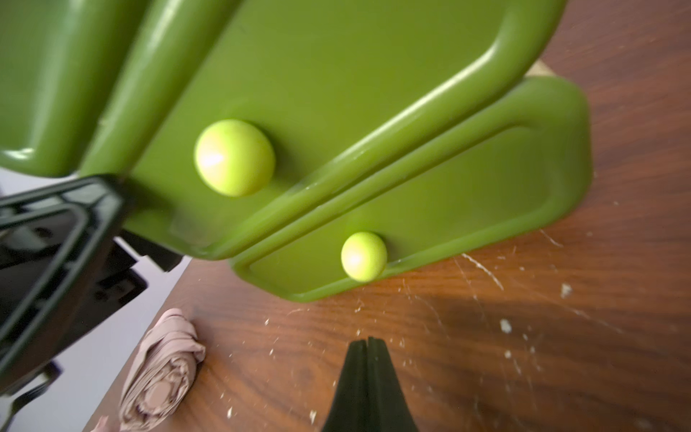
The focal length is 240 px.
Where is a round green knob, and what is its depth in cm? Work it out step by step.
Location: (234, 152)
Endpoints: (200, 174), (268, 140)
Size in the image = √((268 − 200)² + (174 − 140)²) = 76 px
Real size ≈ 2.4 cm
Distance from the camera = focal length × real size / size in the image = 240 × 2.4 / 76 = 7.6 cm
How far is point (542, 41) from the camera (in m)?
0.061
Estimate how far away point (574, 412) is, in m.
0.080
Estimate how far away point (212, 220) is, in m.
0.116
